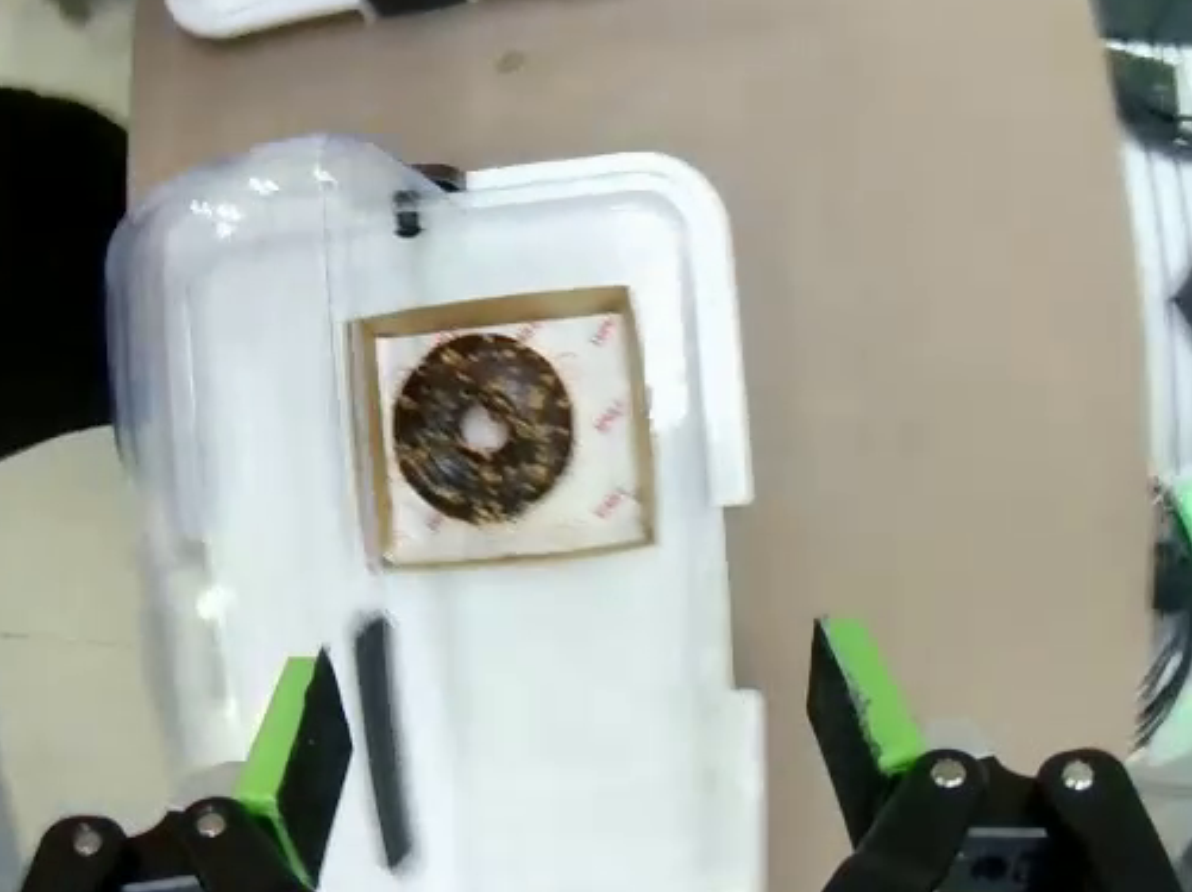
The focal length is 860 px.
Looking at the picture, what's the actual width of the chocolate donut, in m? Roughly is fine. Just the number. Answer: 0.09
